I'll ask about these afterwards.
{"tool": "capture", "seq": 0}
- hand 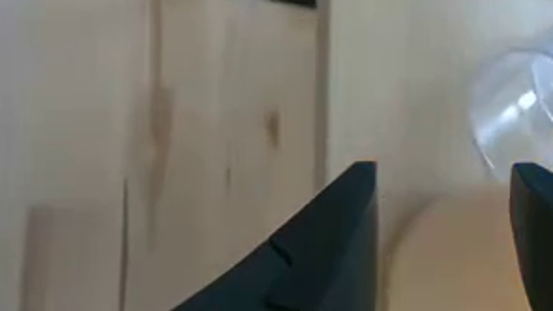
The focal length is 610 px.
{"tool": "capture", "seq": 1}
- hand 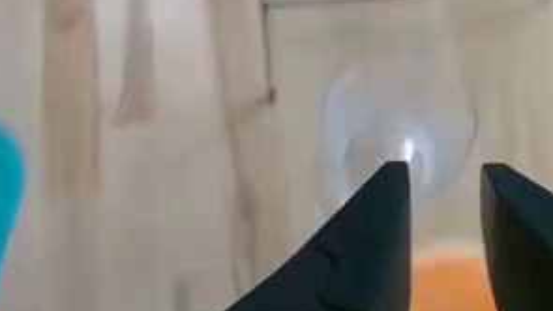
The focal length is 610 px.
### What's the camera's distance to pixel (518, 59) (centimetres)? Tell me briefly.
Around 36.9 cm.

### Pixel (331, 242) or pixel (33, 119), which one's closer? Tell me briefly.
Pixel (331, 242), by the look of it.

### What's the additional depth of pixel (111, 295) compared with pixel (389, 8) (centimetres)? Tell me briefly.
Approximately 10.3 cm.

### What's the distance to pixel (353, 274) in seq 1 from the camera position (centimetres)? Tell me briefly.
Looks like 6.8 cm.

